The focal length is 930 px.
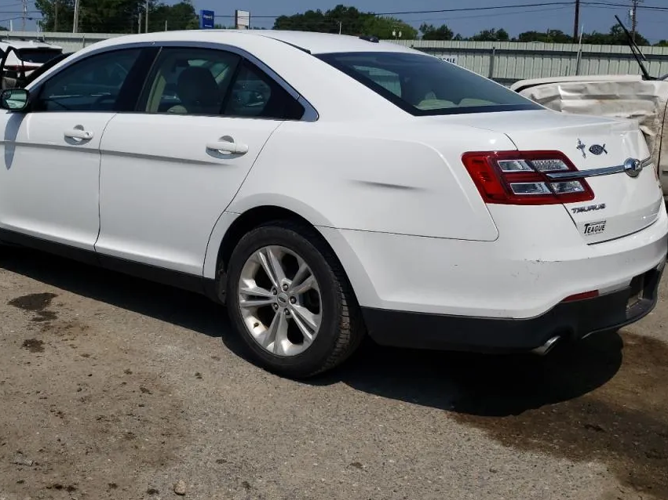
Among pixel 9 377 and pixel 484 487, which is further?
pixel 9 377

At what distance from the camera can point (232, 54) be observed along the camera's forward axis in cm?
485

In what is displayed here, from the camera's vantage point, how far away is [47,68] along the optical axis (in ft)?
19.9

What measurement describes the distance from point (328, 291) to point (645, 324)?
2513 millimetres

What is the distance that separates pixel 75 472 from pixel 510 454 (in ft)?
5.75

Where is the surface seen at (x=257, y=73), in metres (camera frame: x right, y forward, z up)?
(-0.39, 4.71, 0.90)

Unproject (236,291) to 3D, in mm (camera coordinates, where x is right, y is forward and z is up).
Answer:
(-487, 4634, -209)

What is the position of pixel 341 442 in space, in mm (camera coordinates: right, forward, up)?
(28, 3920, -806)

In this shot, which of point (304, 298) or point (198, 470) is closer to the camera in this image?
point (198, 470)

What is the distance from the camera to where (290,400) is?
4.32 metres

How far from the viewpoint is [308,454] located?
12.4ft

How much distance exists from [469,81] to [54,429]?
2.79 metres

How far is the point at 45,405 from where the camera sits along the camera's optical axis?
13.6ft

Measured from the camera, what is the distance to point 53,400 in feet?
13.7

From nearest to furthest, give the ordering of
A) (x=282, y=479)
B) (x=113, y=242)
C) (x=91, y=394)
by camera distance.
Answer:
(x=282, y=479), (x=91, y=394), (x=113, y=242)

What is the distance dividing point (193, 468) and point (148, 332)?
167cm

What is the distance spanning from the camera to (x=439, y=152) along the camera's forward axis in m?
3.90

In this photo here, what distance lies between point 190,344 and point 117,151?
114 cm

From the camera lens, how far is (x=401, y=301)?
4050mm

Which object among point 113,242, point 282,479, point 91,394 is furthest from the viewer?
point 113,242

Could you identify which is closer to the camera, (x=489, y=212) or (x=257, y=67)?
(x=489, y=212)

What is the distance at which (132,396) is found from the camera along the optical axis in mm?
4280

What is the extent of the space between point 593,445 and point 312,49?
7.64ft
